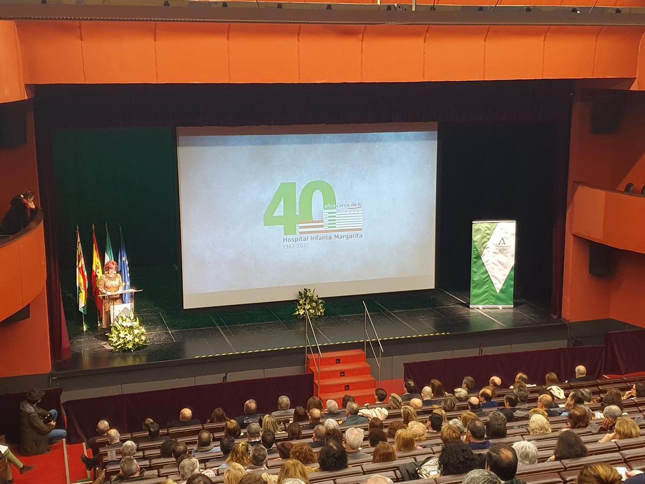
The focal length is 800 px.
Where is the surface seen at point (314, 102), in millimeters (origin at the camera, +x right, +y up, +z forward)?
(-147, 2455, 14141)

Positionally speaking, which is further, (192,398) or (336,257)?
(336,257)

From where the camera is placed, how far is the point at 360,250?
15625 millimetres

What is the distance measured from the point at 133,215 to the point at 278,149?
5400mm

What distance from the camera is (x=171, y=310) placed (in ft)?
51.6

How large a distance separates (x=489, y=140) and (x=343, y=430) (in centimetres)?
973

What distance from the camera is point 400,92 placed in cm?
1449

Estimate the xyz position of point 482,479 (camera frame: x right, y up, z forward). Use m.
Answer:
(0.90, -1.34, 4.49)

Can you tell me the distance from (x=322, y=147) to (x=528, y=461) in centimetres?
971

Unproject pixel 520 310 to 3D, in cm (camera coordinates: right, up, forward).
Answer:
(396, -137, 1602)

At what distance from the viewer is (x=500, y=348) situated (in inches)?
580

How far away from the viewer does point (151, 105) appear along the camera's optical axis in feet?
43.5

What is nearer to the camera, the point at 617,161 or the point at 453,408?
the point at 453,408

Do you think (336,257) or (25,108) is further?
(336,257)

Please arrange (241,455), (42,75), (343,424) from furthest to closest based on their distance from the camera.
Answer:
(42,75) > (343,424) > (241,455)

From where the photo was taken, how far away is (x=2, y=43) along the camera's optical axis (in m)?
10.1

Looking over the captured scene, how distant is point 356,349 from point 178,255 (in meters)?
3.67

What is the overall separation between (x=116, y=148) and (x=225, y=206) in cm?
492

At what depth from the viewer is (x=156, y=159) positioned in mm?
18641

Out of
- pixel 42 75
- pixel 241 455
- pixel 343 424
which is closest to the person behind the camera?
pixel 241 455

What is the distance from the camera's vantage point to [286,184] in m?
14.9

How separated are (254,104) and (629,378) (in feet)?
24.8

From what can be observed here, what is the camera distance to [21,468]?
34.4ft
